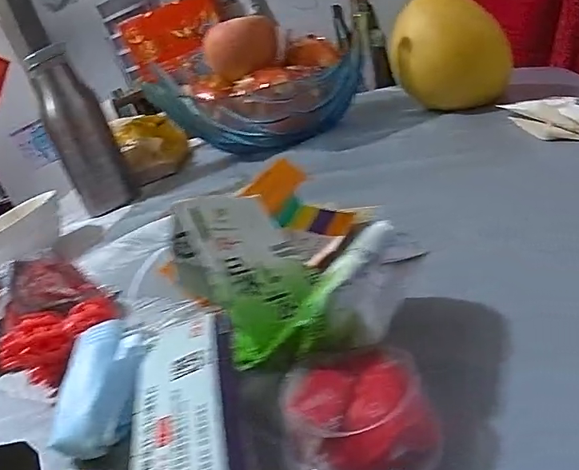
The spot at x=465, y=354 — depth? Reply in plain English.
Somewhere near 6.9 inches.
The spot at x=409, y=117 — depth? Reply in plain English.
Somewhere near 18.8 inches.
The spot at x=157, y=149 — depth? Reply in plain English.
Somewhere near 22.4 inches.
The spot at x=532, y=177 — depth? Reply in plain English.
Somewhere near 11.5 inches.
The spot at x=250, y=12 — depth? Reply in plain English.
Somewhere near 81.9 inches.
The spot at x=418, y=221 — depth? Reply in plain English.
Somewhere near 11.0 inches.
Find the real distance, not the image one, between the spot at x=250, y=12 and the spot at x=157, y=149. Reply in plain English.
Approximately 69.8 inches.
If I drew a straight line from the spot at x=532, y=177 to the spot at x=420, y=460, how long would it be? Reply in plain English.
That's roughly 8.9 inches.
